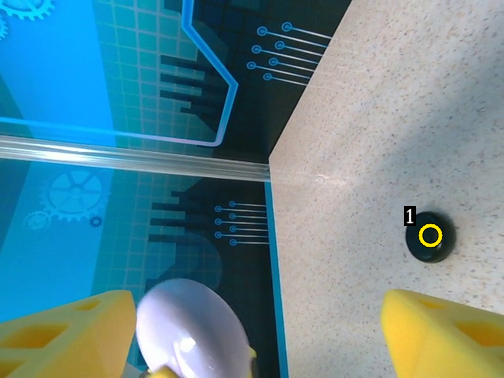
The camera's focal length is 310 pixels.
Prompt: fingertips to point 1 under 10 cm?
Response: no

